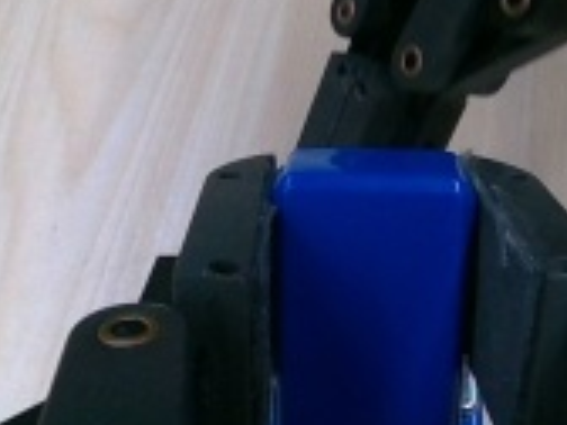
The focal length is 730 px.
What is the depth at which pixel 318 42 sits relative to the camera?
23.4cm

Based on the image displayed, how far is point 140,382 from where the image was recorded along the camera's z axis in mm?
65

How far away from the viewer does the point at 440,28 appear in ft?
0.380

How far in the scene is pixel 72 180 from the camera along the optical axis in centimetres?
22.5

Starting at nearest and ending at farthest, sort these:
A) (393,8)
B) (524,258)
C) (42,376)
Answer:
(524,258) < (393,8) < (42,376)

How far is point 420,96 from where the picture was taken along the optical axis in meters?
0.126

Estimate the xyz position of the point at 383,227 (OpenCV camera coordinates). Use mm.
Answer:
(12, 2, 87)

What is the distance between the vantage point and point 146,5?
252 mm

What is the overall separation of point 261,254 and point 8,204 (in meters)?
0.165

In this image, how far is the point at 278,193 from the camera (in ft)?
0.291

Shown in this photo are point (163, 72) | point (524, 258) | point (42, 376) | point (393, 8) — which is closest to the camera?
point (524, 258)

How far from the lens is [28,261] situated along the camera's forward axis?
0.215 m

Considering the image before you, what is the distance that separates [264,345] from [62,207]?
0.155 m

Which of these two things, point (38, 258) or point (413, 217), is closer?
point (413, 217)

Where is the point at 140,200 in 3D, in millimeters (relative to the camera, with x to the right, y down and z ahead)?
(-42, -4, 218)

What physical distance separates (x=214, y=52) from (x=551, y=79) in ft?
0.347

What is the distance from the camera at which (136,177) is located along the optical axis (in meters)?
0.222

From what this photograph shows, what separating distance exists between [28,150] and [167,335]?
17.8 centimetres

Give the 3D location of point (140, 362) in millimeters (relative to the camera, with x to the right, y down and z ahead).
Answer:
(-13, 14, 67)

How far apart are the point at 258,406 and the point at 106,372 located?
2.0cm

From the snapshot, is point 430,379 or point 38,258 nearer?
point 430,379

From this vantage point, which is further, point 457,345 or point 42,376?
point 42,376

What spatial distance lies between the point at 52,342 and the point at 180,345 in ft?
0.476
